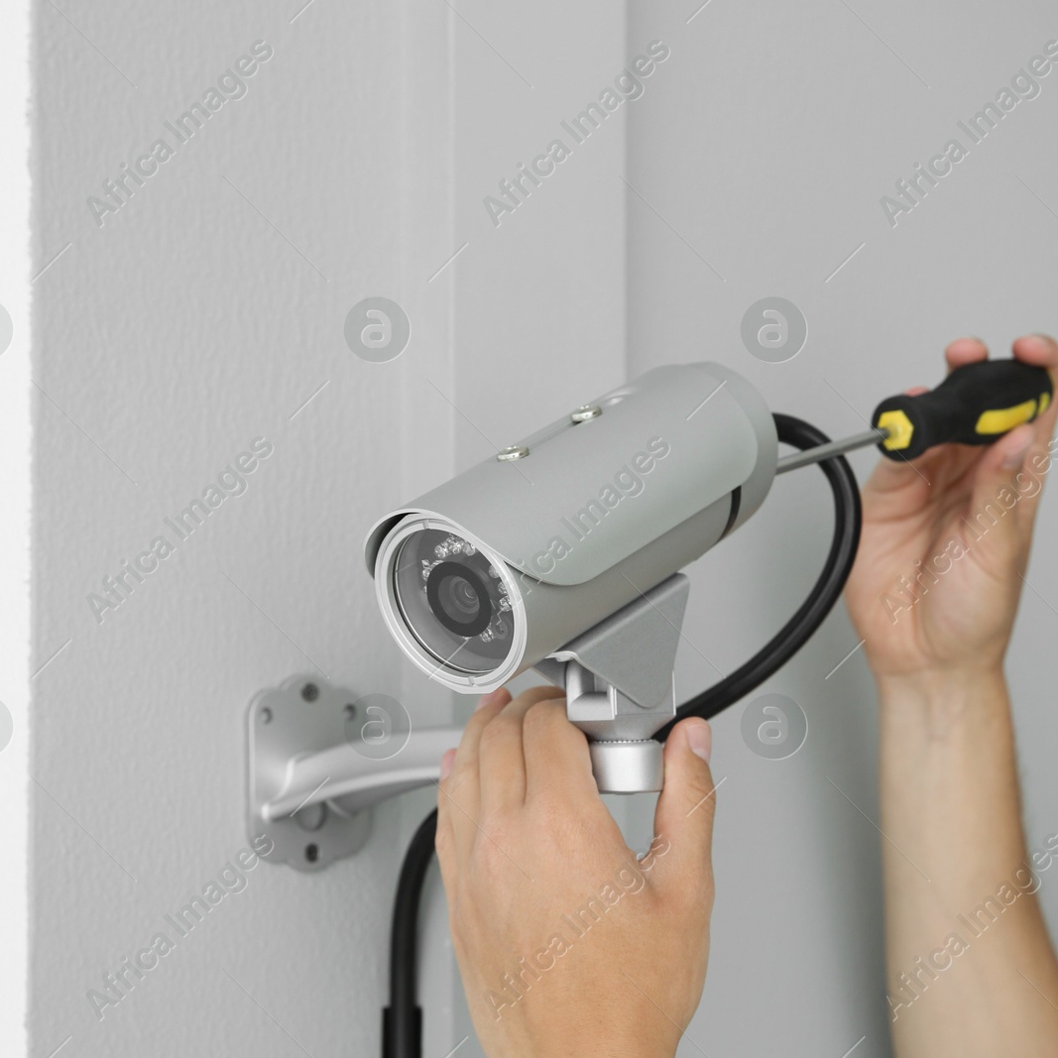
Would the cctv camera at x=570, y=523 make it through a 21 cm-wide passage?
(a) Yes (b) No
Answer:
a
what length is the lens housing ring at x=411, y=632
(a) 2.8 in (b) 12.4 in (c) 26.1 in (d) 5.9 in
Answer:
a
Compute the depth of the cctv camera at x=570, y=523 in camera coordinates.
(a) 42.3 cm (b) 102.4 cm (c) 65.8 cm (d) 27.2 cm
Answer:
c
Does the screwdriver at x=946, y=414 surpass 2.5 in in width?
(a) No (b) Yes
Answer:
a
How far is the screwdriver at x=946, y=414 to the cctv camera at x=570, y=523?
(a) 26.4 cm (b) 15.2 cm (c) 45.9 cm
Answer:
a
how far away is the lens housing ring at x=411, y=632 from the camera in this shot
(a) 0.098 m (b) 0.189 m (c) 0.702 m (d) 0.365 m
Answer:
c
